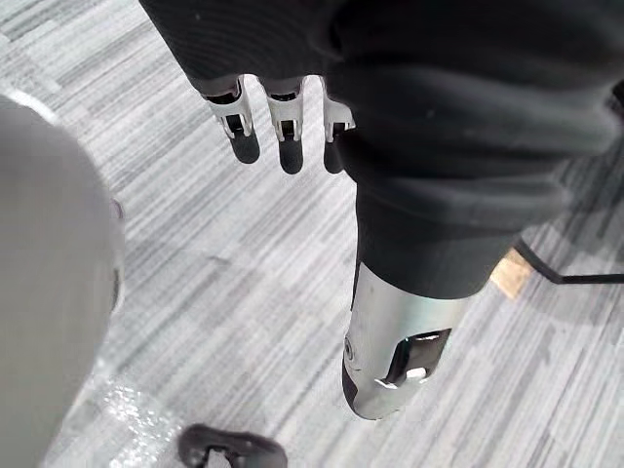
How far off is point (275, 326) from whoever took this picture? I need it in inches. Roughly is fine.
Maybe 21 in.
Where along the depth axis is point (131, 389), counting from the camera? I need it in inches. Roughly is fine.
It's roughly 18 in from the lens.
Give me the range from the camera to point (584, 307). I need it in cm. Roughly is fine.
The camera is 79 cm from point (584, 307).
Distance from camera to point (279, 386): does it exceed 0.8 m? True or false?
False
